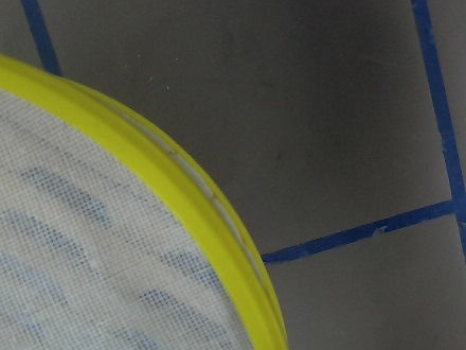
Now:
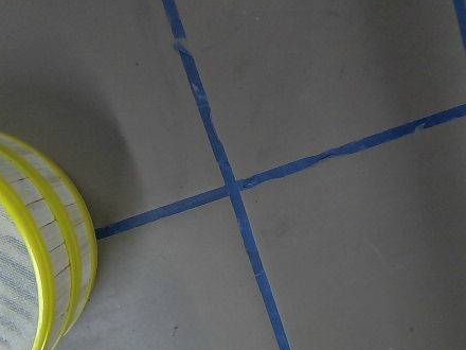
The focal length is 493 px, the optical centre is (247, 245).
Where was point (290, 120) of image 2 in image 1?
hidden
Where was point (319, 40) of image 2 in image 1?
[249, 118]
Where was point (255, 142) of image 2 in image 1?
hidden
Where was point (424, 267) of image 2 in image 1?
out of view
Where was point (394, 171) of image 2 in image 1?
[346, 283]
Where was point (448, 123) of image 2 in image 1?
[417, 226]
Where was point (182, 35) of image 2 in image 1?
hidden
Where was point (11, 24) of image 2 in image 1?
out of view
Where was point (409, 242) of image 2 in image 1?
out of view
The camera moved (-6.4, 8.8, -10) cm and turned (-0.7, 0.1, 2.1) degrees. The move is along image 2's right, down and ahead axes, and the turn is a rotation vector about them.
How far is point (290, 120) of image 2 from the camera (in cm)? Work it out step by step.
Same point in image 1: hidden, so can't triangulate
Depth by eye ≈ 43.7 cm
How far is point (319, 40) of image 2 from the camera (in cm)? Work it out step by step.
Same point in image 1: (249, 118)
Lens distortion: small
Without the rotation = (249, 118) rotated by (0.7, -0.1, -2.1) degrees = (243, 112)
Disparity in x = 243 − 319 = -76 px
Pixels from centre = 243 − 247 = -4 px
Depth = (focal length × move right − pixels from centre × move ahead) ÷ disparity = (493 × (-6.4) − (-4) × (-10)) ÷ (-76) = (-3155.2 − 40) ÷ (-76) = -3195.2 ÷ (-76) = 42.0 cm
